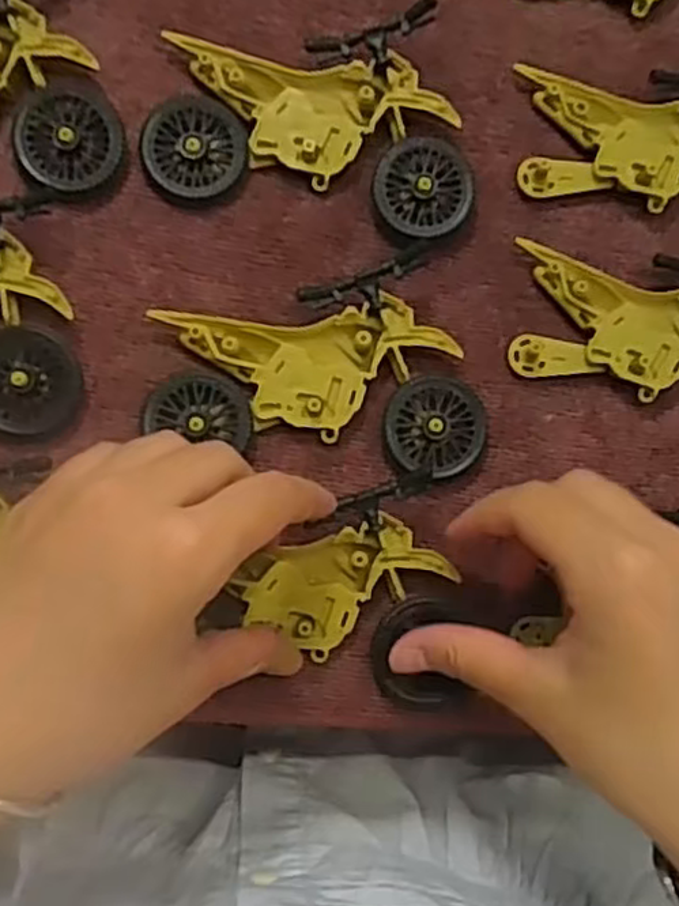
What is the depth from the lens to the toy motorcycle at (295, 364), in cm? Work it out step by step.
Opposite edges: (146, 312), (485, 411)
Real span across the line of sight ≈ 12.7 cm
Span in pixels = √((485 - 146)² + (411 - 312)²) = 353 px
Focal length ≈ 880 px
Depth = focal length · real span / span in pixels = 880 · 12.7 / 353 = 31.7 cm
